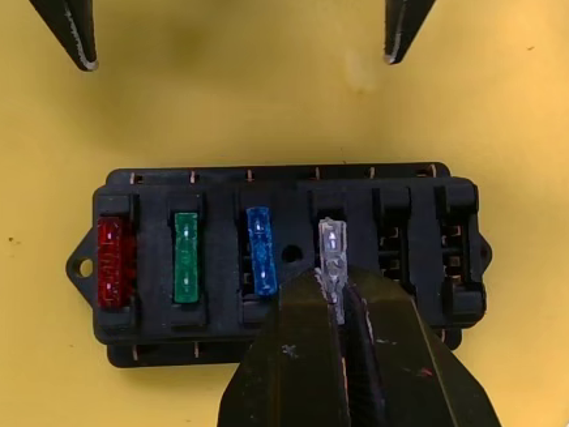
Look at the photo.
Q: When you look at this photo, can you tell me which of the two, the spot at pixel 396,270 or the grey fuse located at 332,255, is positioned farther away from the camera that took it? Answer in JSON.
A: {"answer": "spot at pixel 396,270"}
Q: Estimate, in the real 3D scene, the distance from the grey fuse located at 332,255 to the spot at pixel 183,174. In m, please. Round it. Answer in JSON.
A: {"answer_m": 0.05}
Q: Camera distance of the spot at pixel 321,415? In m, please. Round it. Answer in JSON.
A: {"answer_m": 0.06}
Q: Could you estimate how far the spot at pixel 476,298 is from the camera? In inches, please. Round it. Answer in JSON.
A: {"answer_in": 5}
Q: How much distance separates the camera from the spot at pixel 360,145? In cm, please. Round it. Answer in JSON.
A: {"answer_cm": 15}
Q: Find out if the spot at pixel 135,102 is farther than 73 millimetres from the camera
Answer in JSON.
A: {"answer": true}
